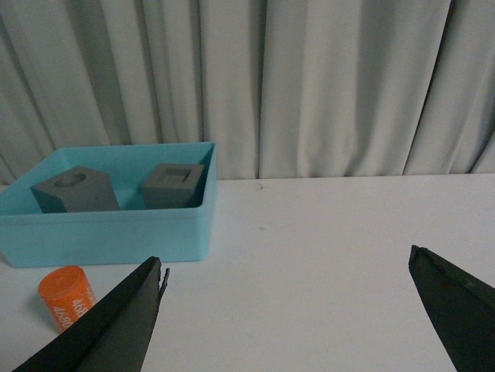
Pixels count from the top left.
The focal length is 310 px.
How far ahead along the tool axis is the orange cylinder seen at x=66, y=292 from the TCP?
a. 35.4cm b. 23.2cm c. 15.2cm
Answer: c. 15.2cm
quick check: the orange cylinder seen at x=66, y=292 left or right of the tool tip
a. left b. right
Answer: a. left
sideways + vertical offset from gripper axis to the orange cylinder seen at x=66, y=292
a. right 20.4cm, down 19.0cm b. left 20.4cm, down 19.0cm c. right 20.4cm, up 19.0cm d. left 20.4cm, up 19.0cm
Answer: b. left 20.4cm, down 19.0cm
